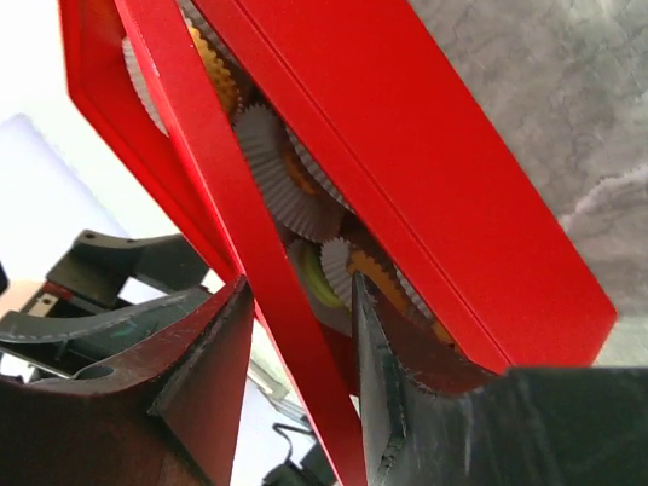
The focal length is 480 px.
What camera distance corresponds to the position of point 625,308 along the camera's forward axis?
7.23 inches

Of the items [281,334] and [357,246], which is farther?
[357,246]

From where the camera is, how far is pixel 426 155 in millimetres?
146

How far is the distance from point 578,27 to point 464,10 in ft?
0.113

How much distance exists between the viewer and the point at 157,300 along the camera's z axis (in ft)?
0.928

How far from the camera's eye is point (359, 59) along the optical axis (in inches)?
5.45

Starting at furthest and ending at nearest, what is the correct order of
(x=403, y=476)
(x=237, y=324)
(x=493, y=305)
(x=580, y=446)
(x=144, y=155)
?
(x=144, y=155) → (x=493, y=305) → (x=237, y=324) → (x=403, y=476) → (x=580, y=446)

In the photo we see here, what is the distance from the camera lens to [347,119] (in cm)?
13.4

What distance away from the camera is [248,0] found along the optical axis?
12.4 centimetres

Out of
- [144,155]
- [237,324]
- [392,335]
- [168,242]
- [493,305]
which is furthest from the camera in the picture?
[168,242]

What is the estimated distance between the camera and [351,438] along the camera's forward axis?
0.133 metres

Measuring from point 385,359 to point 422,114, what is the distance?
92mm

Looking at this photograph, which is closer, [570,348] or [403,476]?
[403,476]

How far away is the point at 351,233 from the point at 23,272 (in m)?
0.806

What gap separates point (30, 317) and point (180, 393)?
254 millimetres

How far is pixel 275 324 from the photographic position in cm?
12.5

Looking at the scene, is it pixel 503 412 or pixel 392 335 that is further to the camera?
pixel 392 335

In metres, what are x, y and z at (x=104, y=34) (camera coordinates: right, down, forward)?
(-0.116, -0.111, 0.244)

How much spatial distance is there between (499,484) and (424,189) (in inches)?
4.51

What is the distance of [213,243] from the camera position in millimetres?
321

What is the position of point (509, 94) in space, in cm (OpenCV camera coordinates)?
(6.2, -4.9, 15.6)

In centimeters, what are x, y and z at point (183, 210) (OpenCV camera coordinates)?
(-9.2, -2.1, 30.9)

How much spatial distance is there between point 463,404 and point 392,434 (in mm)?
28
